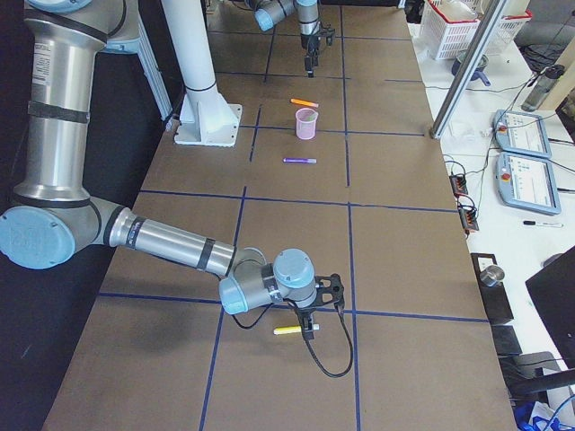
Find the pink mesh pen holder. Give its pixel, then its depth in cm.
(305, 122), 139.6 cm
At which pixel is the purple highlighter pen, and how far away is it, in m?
(287, 159), 1.365 m
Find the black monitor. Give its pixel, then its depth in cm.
(552, 289), 91.0 cm
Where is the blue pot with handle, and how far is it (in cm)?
(480, 73), 177.0 cm
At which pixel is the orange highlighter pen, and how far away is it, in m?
(312, 104), 1.571 m
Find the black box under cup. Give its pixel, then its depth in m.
(495, 299), 1.067 m
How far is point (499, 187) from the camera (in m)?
1.39
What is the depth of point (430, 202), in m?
1.24
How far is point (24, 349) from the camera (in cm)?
87.1
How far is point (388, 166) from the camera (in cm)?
134.9
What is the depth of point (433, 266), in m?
1.09
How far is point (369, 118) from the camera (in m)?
1.51
